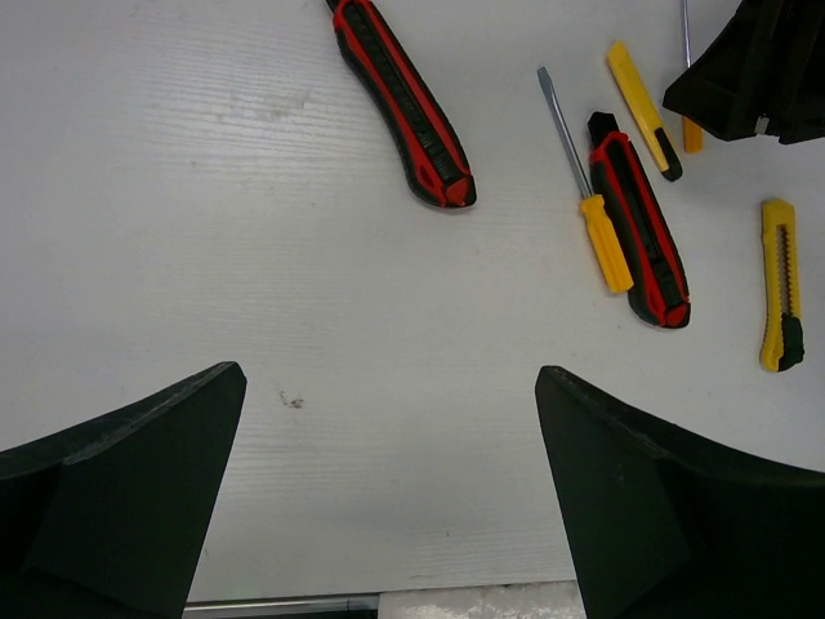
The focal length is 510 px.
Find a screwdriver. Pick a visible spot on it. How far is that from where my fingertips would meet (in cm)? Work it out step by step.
Where the fingertips would meet: at (388, 375), depth ≈ 14.9 cm
Screwdriver: at (602, 232), depth ≈ 33.8 cm
Ahead = object depth − fingertip depth = 33.8 − 14.9 = 18.9 cm
Right of the fingertips ≈ 13.7 cm
Down from the fingertips ≈ -7.4 cm
Distance = √(ahead² + right² + down²) = √(18.9² + 13.7² + (-7.4)²) = 24.5 cm
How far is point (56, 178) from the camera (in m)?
0.297
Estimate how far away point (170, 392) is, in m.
0.115
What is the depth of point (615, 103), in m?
0.344
